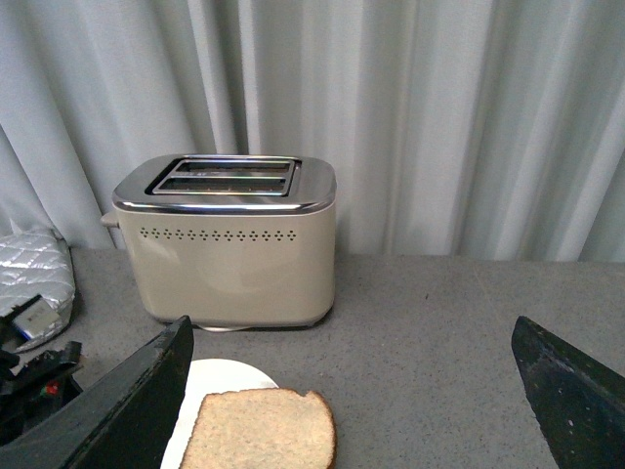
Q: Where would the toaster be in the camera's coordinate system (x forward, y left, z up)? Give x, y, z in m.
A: [0.416, 0.090, 0.005]
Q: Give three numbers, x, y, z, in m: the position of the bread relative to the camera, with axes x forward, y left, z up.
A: [0.355, 0.053, -0.174]
